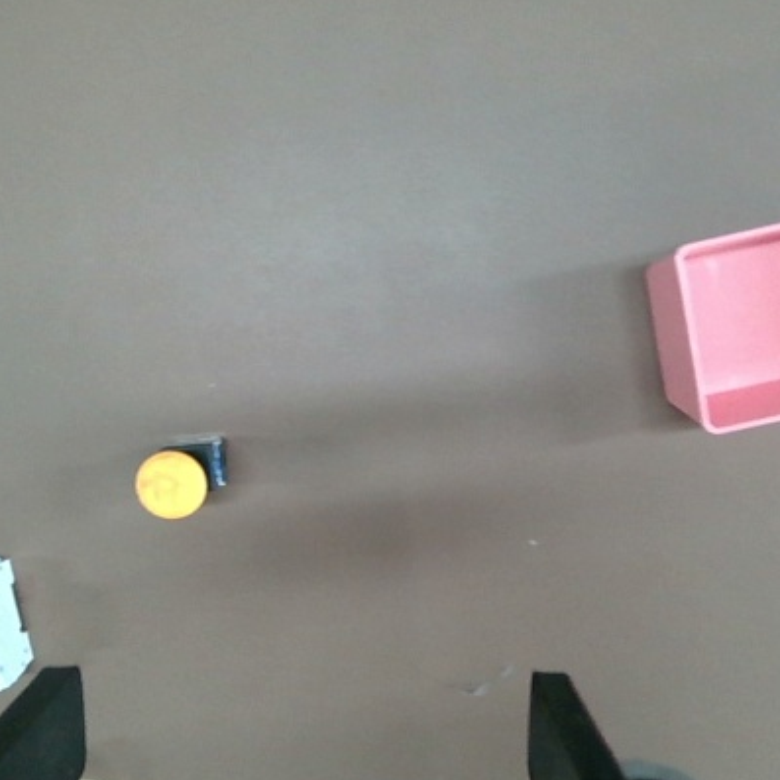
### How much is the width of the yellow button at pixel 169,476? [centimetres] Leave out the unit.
3.9

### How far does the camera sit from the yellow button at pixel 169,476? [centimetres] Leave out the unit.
42.5

